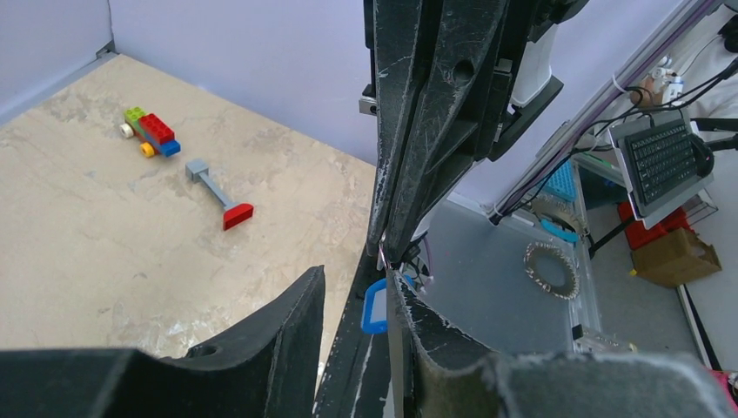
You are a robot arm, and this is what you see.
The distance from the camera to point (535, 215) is 1045 mm.
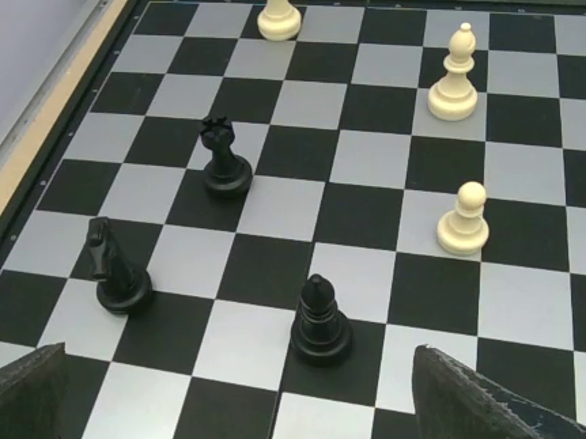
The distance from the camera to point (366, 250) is 257 mm.
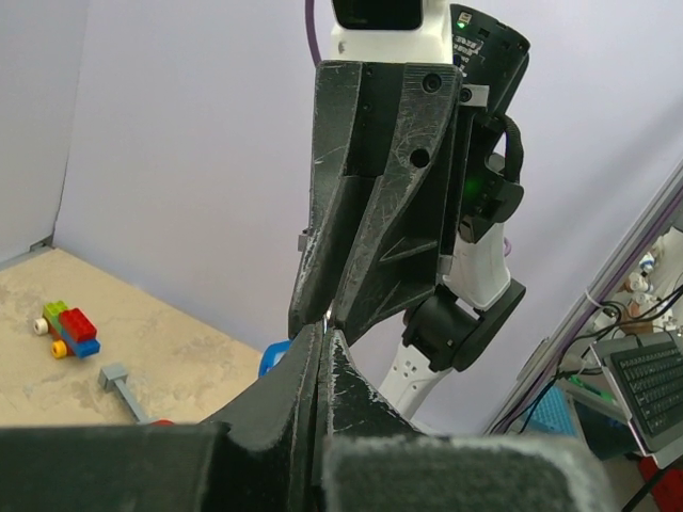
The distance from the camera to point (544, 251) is 780 mm.
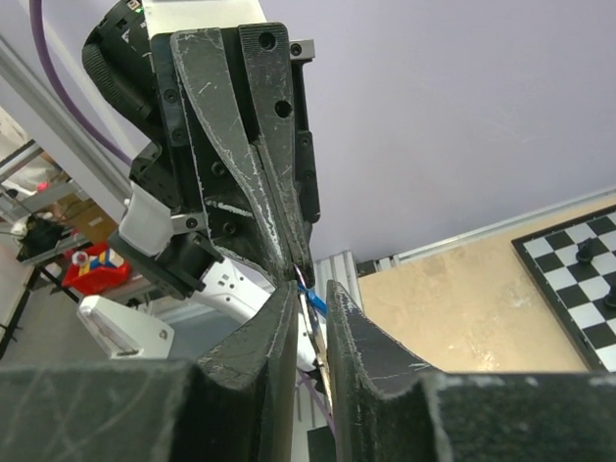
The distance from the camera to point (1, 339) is 2487 mm.
